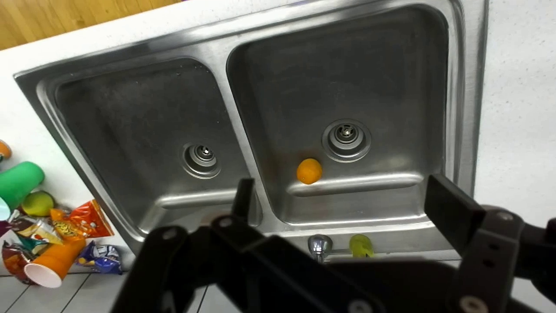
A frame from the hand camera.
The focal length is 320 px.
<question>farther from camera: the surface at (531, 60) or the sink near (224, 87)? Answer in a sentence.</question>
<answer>The sink near (224, 87) is further.</answer>
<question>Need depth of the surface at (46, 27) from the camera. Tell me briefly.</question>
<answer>160.0cm.</answer>
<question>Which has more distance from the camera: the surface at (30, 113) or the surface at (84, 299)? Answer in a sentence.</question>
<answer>That's the surface at (84, 299).</answer>
